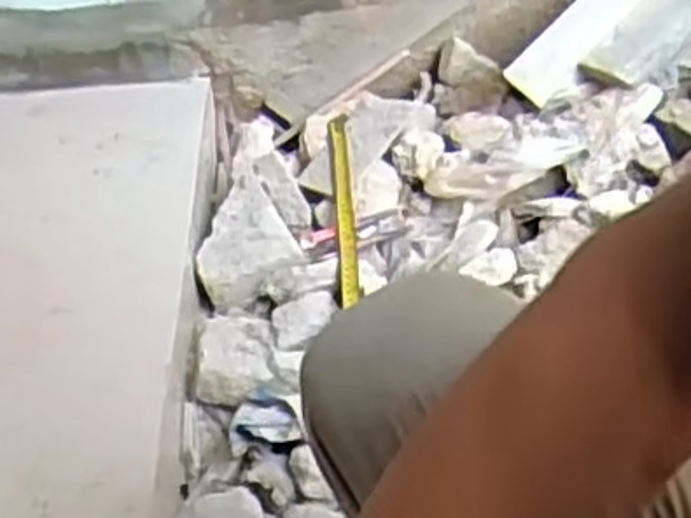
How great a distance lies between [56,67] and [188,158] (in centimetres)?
20.0

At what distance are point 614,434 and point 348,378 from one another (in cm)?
13.4

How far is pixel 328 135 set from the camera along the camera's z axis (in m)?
1.194

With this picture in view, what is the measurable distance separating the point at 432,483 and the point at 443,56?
2.860ft

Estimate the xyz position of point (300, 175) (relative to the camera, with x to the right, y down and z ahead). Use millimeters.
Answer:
(-51, -92, 1180)

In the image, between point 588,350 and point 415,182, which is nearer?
point 588,350

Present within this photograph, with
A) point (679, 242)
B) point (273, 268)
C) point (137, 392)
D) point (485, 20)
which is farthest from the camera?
point (485, 20)

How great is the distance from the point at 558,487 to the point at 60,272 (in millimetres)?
717

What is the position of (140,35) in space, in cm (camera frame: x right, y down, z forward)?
(-23.1, -25.2, 118.3)

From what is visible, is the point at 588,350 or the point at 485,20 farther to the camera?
the point at 485,20

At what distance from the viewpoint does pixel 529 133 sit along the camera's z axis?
3.520 ft

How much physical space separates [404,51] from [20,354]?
0.547 m

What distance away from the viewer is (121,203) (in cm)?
108.4

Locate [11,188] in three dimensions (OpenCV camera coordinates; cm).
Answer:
(-34.8, -7.3, 109.5)

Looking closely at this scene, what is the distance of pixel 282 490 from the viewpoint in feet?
2.830

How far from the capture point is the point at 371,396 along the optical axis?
1.464 feet

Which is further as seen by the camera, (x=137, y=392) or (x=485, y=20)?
(x=485, y=20)

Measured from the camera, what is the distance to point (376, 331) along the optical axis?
0.474 m

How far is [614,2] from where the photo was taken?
1037 millimetres

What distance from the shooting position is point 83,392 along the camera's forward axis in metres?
0.900

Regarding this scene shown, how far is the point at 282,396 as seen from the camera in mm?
912

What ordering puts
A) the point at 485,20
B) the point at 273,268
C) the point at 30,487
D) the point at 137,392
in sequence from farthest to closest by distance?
the point at 485,20 → the point at 273,268 → the point at 137,392 → the point at 30,487

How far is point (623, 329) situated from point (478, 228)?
2.289 ft
